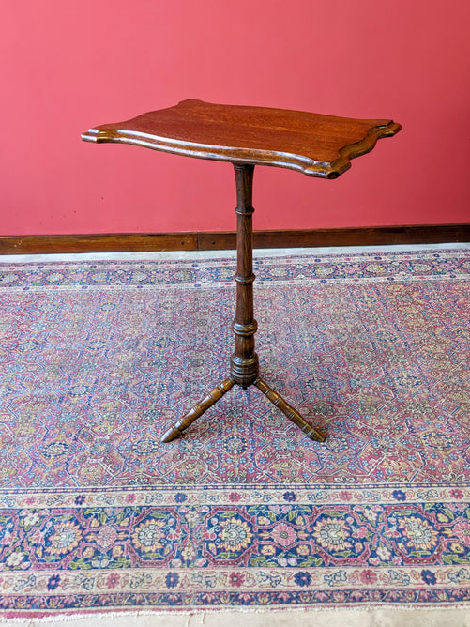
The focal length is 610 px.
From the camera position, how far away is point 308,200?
3480 mm

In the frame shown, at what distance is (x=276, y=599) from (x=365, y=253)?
7.43 ft

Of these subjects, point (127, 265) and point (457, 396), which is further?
point (127, 265)

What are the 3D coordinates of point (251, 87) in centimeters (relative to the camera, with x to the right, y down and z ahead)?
(9, -120, 321)

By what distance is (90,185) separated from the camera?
3.42 m

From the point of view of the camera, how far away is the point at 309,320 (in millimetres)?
2844

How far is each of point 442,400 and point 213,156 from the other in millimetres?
1333

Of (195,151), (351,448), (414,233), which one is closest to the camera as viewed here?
(195,151)

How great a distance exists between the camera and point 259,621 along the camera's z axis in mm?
1539

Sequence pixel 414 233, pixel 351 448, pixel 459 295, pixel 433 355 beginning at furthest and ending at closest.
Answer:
pixel 414 233
pixel 459 295
pixel 433 355
pixel 351 448

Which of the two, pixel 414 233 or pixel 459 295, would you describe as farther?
pixel 414 233

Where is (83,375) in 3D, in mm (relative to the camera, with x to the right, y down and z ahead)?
(-615, 254, 2489)

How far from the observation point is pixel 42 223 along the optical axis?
351cm

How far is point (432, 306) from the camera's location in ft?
9.61

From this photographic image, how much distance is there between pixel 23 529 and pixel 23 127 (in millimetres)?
2283

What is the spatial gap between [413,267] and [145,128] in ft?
6.60

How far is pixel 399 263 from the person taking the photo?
336 cm

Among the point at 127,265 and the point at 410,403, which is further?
the point at 127,265

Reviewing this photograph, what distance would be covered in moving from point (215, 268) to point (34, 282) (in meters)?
0.97

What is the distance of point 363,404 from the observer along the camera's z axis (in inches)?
90.3

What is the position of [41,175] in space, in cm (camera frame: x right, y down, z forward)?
(-108, -77, 340)

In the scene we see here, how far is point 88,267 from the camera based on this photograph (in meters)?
3.37

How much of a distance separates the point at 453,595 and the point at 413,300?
1.64 m
